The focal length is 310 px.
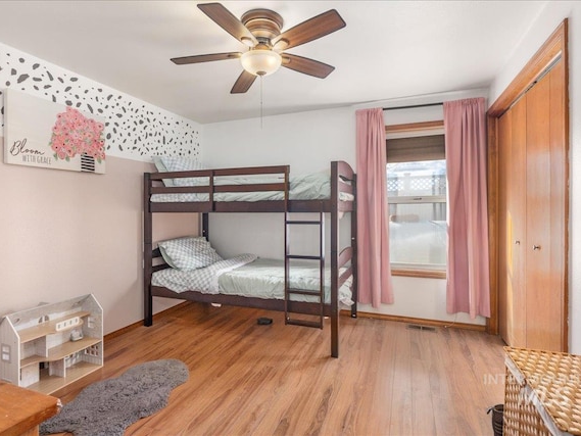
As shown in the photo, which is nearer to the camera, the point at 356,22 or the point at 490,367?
the point at 356,22

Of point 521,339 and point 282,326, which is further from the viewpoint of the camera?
point 282,326

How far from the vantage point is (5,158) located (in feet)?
7.11

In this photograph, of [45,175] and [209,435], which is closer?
[209,435]

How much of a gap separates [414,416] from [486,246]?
1.88m

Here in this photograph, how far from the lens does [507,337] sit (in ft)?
9.09

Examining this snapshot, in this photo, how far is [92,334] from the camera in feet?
8.18

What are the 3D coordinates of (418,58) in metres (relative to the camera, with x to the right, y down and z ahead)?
(1.01, -1.26, 2.45)

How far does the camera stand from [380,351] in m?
2.70

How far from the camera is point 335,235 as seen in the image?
103 inches

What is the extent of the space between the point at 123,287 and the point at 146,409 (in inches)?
61.9

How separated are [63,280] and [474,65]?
3.94 m

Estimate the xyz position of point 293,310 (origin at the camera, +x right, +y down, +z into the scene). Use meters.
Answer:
(0.02, 0.82, 2.70)

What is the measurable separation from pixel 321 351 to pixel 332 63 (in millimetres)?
2446

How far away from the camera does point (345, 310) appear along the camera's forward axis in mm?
3616

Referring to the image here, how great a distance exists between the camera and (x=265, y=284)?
2.77 metres

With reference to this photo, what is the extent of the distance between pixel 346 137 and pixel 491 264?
2.00m

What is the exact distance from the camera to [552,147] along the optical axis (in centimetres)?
191

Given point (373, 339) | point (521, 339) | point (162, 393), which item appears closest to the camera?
point (162, 393)

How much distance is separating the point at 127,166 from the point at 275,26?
215cm

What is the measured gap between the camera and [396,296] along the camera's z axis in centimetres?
344

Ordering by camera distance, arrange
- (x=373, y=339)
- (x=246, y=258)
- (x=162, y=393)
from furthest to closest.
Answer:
(x=246, y=258) → (x=373, y=339) → (x=162, y=393)

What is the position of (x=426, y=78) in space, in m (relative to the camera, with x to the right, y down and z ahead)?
(1.24, -1.28, 2.83)
